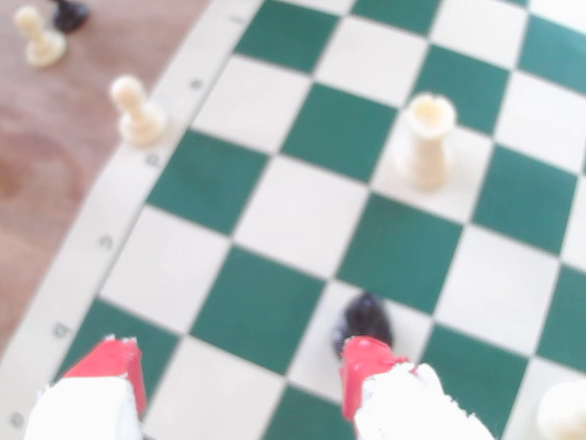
Question: Does the surface at (x=166, y=205) or the surface at (x=530, y=398) sit farther from the camera?
Answer: the surface at (x=166, y=205)

Question: camera to the surface at (x=178, y=136) distance pls
Answer in cm.
Answer: 25 cm

Question: the depth at the surface at (x=508, y=342) (cm)?
Answer: 21 cm

Question: Depth estimate for the surface at (x=188, y=249), please. Answer in cm.
Answer: 23 cm

Question: Distance of the surface at (x=49, y=224) from the lens (cm)?
Answer: 24 cm

Question: the depth at the surface at (x=189, y=218) (cm)?
Answer: 24 cm

